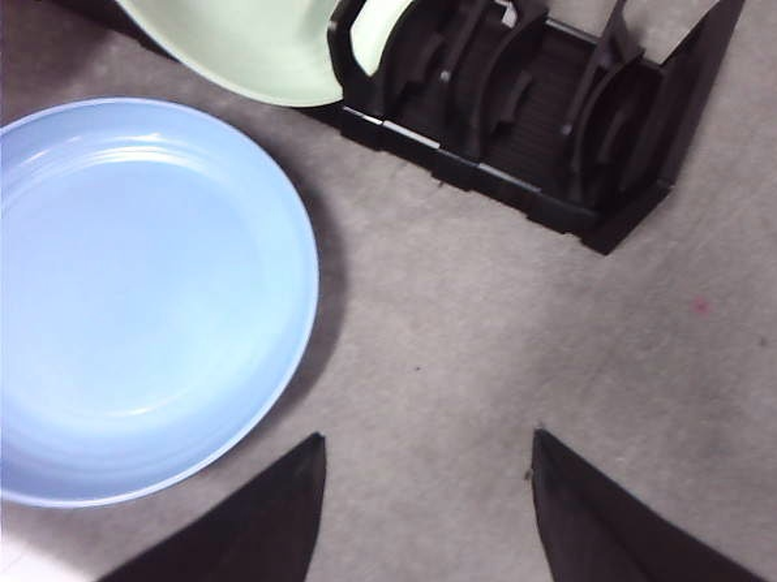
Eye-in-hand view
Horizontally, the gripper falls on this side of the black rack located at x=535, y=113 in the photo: left
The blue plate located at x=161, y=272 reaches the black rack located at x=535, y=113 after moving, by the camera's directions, 197 millimetres right, 93 millimetres up and 35 millimetres forward.
